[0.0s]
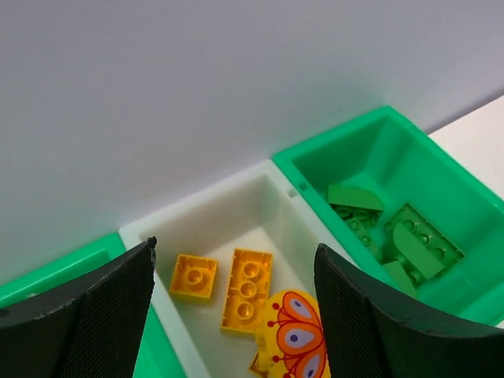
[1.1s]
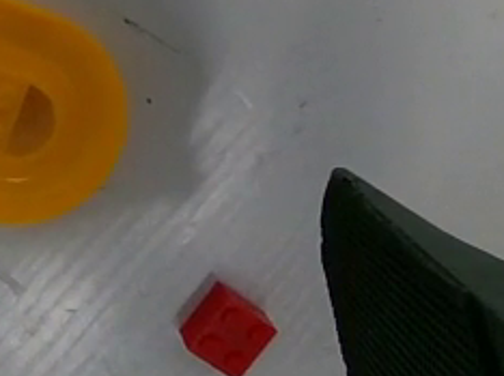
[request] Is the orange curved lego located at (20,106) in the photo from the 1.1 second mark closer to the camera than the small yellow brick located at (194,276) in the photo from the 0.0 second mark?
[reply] yes
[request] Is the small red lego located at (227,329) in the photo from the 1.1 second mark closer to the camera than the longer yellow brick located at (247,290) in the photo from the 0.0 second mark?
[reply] yes
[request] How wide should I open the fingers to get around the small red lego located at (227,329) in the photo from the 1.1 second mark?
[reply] 1.8 centimetres
